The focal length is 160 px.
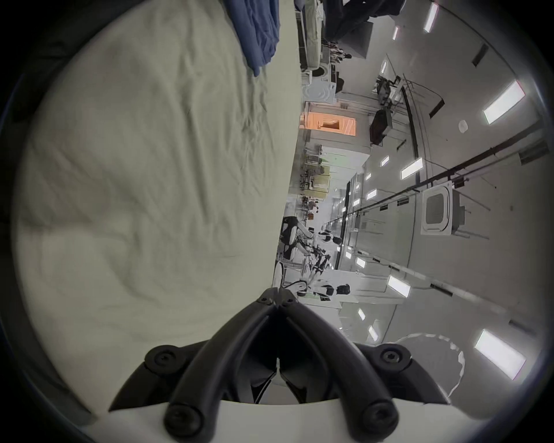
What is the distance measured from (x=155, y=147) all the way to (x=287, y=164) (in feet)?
2.880

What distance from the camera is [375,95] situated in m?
5.243

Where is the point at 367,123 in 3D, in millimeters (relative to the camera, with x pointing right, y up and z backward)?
(4448, 4841, -6327)

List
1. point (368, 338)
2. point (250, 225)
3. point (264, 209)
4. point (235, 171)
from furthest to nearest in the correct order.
point (368, 338), point (264, 209), point (250, 225), point (235, 171)

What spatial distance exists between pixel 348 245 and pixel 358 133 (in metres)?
5.809

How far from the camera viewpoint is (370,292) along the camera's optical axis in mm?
5463

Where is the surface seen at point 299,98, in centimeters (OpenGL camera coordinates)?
(17.0, 91.7, -99.5)

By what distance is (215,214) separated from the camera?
296mm

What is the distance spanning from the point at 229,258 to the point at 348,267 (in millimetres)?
9036

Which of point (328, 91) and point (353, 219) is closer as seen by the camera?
point (328, 91)

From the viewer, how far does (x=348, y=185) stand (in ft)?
27.584

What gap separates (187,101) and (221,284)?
0.368m

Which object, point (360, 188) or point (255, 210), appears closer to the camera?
point (255, 210)

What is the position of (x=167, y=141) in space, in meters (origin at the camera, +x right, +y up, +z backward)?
(-0.128, 0.093, -0.149)

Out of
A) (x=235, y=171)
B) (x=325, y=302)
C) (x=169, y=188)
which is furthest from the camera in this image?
(x=325, y=302)

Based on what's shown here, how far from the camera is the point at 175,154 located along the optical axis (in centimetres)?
16.9

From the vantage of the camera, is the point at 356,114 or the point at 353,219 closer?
the point at 356,114

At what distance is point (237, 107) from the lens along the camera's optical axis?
272 millimetres

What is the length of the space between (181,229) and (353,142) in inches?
322.23

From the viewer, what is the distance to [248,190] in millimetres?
438

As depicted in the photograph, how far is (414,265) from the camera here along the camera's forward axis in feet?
15.652

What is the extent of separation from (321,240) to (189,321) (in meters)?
3.973

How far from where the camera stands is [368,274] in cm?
620.4
